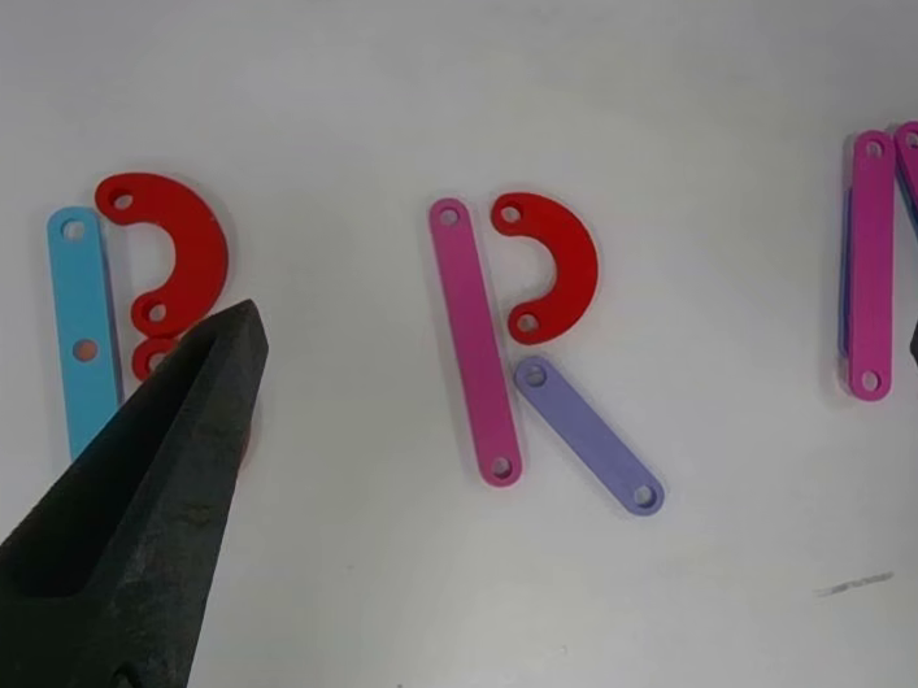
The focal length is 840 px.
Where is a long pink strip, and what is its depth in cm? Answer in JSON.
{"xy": [873, 146], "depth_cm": 40.3}
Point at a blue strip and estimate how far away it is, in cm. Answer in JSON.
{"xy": [88, 353], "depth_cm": 34.2}
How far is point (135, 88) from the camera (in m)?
0.37
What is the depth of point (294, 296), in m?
0.36
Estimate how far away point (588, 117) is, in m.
0.40
